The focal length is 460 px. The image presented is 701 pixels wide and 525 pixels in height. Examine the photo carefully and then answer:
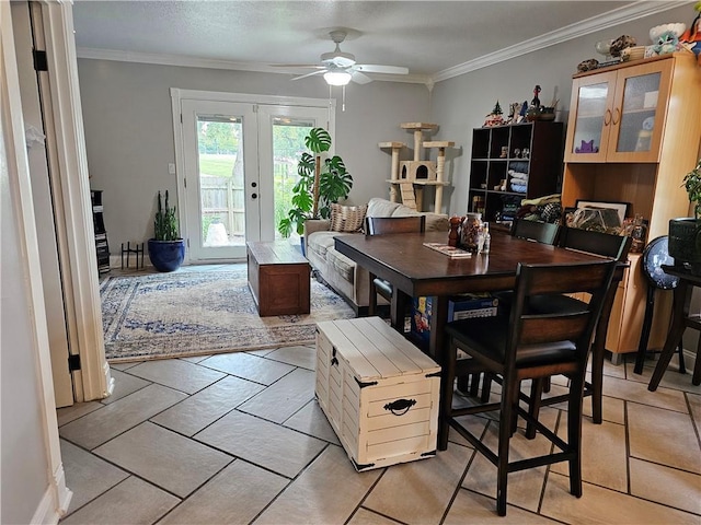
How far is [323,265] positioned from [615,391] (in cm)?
276

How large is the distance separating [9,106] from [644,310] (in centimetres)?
342

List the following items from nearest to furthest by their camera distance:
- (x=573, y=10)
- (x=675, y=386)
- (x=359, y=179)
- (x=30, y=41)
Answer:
(x=30, y=41)
(x=675, y=386)
(x=573, y=10)
(x=359, y=179)

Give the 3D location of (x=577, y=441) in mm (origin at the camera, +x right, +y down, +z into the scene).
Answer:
(879, 693, 1778)

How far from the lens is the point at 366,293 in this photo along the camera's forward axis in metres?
3.79

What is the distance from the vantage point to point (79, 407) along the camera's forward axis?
240 cm

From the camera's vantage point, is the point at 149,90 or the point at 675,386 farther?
the point at 149,90

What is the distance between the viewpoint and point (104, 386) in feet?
8.18

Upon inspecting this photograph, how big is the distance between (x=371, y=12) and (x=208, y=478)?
3.38 meters

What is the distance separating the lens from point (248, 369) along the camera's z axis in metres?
2.88

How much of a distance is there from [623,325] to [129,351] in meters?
3.23

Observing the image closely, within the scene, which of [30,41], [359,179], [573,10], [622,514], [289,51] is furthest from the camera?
[359,179]

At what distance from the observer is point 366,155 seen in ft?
20.3

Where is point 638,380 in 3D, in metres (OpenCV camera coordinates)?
(1.76, 0.72, 2.81)

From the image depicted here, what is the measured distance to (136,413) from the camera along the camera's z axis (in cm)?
234

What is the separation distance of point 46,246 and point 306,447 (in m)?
1.57

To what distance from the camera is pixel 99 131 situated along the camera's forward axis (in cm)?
521

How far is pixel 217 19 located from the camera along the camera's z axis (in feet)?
12.5

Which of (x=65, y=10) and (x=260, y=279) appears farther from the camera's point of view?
(x=260, y=279)

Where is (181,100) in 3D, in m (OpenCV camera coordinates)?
(-1.98, -1.90, 5.37)

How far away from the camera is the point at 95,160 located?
527 cm

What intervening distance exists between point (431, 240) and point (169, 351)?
1.89 meters

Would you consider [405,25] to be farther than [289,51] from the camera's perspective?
No
